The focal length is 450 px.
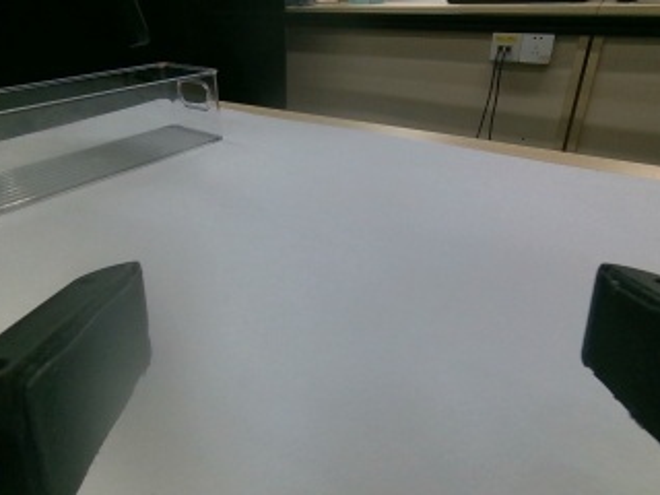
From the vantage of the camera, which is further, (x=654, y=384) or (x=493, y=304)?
(x=493, y=304)

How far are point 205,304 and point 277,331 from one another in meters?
0.047

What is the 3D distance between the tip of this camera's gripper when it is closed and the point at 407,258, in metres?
0.169

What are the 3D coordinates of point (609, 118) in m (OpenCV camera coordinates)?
(0.840, -0.388, 1.353)

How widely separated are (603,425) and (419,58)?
154.6cm

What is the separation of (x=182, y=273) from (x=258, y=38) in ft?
4.385

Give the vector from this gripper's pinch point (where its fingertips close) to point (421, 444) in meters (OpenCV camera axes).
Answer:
(0.027, 0.067, 0.054)

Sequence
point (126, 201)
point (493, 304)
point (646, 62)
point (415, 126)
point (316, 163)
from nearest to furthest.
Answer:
point (493, 304), point (126, 201), point (316, 163), point (646, 62), point (415, 126)

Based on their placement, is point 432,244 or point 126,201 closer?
point 432,244

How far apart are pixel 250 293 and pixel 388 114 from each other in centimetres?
154.2

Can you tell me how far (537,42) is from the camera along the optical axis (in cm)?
132.5

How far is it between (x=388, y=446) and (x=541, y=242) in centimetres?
18.3

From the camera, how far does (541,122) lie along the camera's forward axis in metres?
1.438

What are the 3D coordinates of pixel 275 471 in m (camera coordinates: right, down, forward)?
(-0.020, 0.080, 0.158)

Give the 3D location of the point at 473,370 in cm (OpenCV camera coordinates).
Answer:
(6.3, 5.4, 19.8)

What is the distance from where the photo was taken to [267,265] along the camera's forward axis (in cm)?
27.4

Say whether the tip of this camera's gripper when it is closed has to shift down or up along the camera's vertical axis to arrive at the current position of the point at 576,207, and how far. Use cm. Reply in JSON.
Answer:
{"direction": "up", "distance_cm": 3.6}

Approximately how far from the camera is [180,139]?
17.87 inches

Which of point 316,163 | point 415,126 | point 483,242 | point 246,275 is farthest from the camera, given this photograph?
point 415,126

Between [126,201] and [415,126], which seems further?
[415,126]

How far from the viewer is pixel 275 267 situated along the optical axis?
27.3 centimetres

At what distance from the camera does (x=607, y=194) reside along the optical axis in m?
0.345

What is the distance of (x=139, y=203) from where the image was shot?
35.4 centimetres

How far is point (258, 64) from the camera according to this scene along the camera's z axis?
144.3 centimetres

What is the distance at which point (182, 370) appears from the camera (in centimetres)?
20.1

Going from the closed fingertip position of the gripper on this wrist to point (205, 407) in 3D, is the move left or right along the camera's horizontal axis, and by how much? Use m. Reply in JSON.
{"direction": "left", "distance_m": 0.058}

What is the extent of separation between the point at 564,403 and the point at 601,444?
0.76 inches
